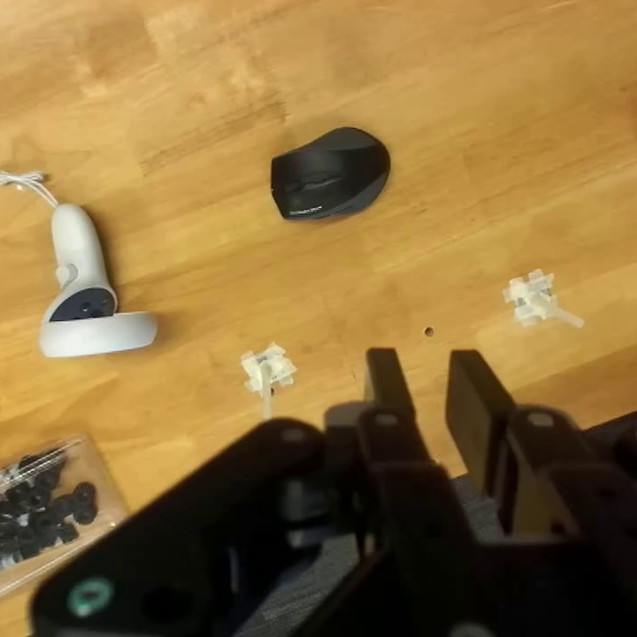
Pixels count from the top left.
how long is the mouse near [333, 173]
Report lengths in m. 0.10 m
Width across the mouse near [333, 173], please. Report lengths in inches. 3 in
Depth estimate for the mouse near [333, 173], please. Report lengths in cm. 53 cm
